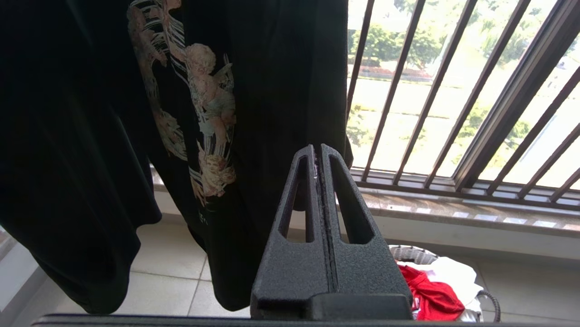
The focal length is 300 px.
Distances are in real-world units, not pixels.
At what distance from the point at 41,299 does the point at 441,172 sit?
1.687m

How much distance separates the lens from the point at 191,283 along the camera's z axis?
1.220 metres

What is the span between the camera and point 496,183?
1169mm

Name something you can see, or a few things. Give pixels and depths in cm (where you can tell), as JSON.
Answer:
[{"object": "black printed T-shirt", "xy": [253, 91]}, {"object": "basket", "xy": [410, 254], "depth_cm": 99.4}, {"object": "white cloth", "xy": [453, 270], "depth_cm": 91.0}]

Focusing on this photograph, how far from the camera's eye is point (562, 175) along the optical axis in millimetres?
1161

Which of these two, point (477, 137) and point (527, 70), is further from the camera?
point (477, 137)

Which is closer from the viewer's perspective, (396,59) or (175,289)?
(396,59)

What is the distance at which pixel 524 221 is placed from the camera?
1.178m

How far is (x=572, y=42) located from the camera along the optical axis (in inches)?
32.51

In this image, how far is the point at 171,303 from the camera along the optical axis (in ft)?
3.819

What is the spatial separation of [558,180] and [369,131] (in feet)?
2.705

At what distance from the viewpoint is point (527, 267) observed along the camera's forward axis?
4.387ft

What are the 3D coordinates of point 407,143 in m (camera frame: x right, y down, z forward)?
(0.451, -0.088, 1.116)

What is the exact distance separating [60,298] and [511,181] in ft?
6.170

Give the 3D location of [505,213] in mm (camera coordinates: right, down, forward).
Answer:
(895, 192, 1200)

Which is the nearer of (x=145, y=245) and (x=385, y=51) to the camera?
(x=385, y=51)

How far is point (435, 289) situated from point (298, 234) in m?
0.623

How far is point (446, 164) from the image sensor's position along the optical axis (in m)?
1.201
